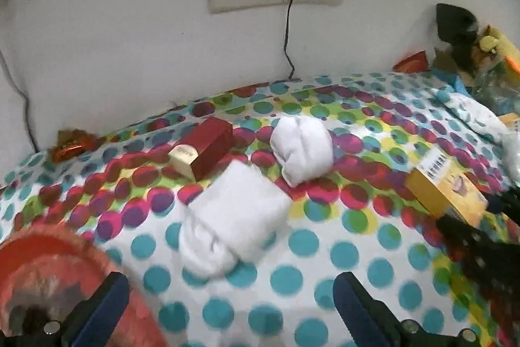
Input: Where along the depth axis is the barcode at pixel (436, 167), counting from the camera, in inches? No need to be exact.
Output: Approx. 7 in.
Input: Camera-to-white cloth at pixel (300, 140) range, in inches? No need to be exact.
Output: Approx. 8 in.
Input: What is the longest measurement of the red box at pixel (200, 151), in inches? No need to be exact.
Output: Approx. 3 in.
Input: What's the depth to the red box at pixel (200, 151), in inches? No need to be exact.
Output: Approx. 9 in.
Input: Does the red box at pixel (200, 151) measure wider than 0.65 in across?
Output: Yes.
